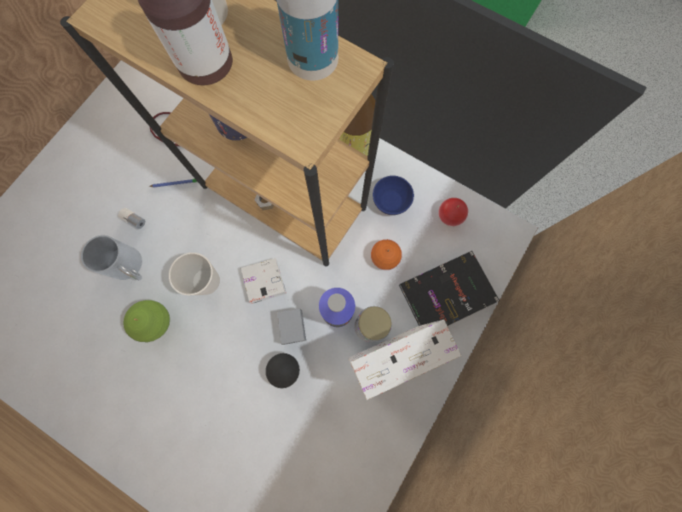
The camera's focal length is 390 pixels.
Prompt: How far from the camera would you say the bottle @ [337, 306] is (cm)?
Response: Roughly 64.7 cm from the viewpoint.

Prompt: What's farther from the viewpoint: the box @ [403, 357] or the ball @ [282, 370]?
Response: I think the ball.

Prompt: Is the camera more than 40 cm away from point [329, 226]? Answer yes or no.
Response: yes

